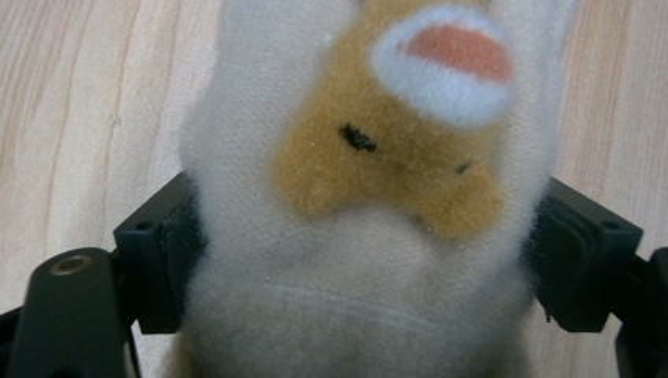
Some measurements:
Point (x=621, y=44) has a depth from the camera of 10.9 cm.
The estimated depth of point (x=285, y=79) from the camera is 7.4 cm.
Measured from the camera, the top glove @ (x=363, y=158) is 6.8 cm away.
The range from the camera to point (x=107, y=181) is 10.2 cm.
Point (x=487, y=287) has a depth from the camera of 7.7 cm.
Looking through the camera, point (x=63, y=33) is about 11.1 cm away.
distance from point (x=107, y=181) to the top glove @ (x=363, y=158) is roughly 8.1 cm
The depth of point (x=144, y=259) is 6.7 cm.
